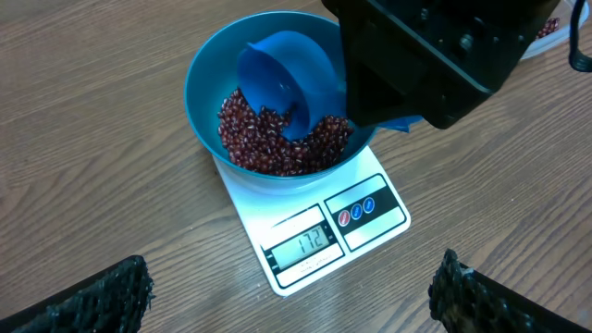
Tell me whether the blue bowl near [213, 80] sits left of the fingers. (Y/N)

Y

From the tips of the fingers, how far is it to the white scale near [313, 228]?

19.6 centimeters

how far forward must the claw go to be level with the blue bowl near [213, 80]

22.0 centimeters

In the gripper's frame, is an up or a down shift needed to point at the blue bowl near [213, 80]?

up

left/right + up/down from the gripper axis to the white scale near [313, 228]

1.5 centimeters right, 10.7 centimeters down

